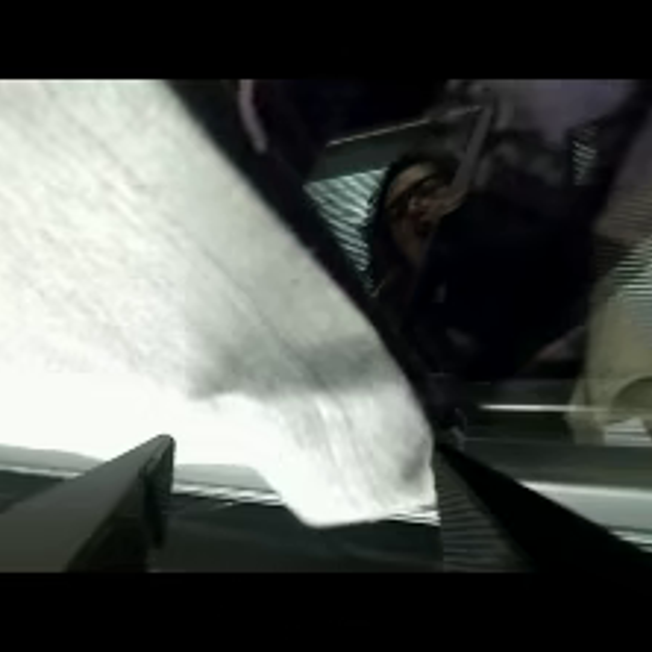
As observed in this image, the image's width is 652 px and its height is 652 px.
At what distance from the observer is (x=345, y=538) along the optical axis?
10.05 inches

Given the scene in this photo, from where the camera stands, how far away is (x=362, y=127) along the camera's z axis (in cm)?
10.9

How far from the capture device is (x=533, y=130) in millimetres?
103

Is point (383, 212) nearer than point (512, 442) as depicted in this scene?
Yes

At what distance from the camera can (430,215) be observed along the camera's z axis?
4.82 inches

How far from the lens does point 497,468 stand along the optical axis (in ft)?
0.652

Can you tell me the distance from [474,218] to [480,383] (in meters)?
0.056

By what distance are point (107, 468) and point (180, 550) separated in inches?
7.25

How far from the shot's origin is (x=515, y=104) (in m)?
0.100

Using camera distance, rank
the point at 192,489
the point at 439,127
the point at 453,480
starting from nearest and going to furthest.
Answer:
1. the point at 439,127
2. the point at 453,480
3. the point at 192,489

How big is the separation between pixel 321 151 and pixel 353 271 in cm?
3.3

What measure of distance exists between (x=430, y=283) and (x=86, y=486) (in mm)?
78

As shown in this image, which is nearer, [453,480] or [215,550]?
[453,480]

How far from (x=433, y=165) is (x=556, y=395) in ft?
0.242

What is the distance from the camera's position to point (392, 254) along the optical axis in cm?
13.4

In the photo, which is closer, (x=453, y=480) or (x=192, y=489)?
(x=453, y=480)

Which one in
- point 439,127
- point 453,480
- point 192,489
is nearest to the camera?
point 439,127

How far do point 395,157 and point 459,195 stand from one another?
0.013 meters

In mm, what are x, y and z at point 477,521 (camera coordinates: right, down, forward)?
(30, 39, 135)

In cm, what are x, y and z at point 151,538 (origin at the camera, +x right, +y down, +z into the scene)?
(-3.9, 4.8, 14.6)

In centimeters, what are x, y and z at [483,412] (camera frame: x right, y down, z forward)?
(4.1, 2.3, 17.6)

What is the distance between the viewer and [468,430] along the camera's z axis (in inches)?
7.23

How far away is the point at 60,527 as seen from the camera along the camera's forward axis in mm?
105
